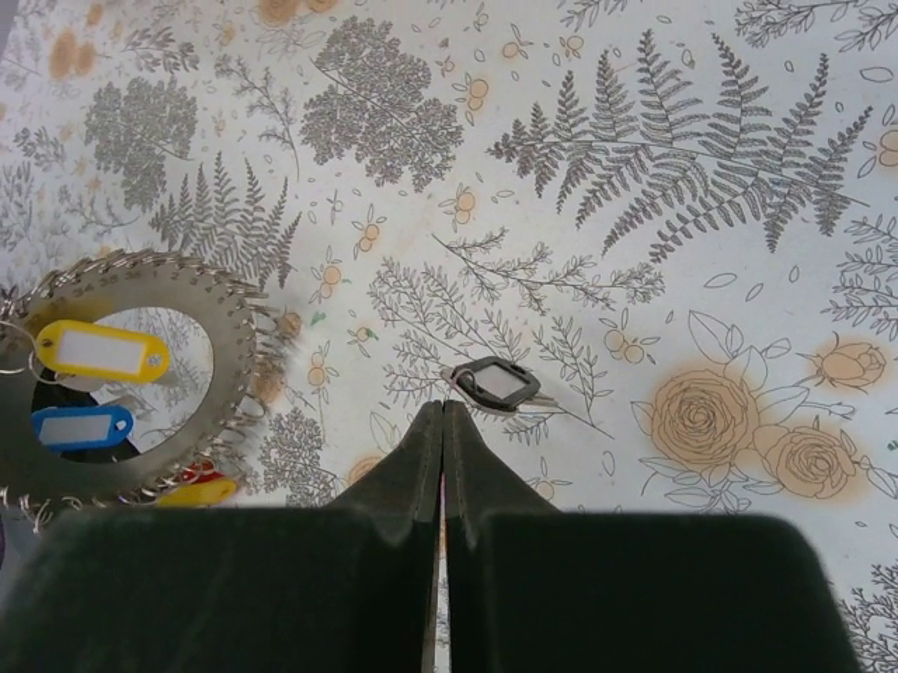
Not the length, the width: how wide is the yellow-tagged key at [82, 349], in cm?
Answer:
2.2 cm
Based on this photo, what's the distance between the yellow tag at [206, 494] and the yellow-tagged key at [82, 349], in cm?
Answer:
13.8 cm
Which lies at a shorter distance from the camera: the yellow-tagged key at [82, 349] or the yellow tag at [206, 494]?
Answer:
the yellow-tagged key
